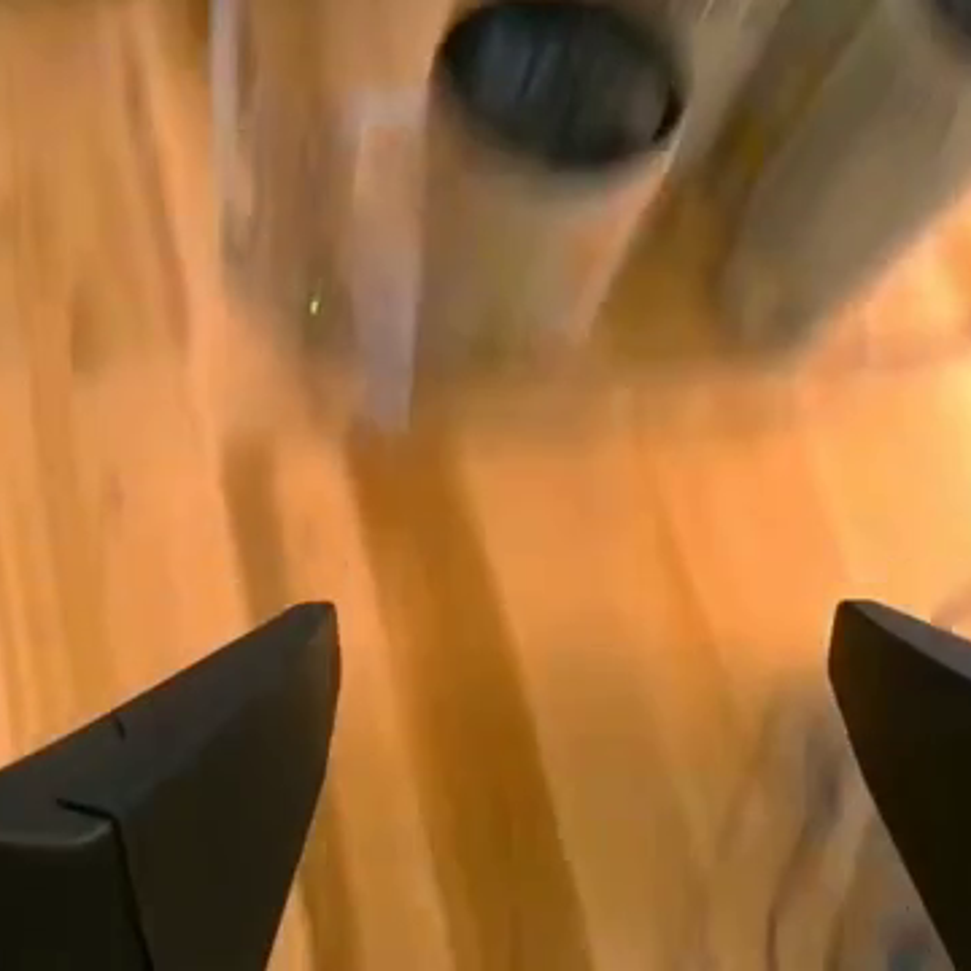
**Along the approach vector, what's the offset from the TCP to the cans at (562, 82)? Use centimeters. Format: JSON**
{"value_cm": 20.1}

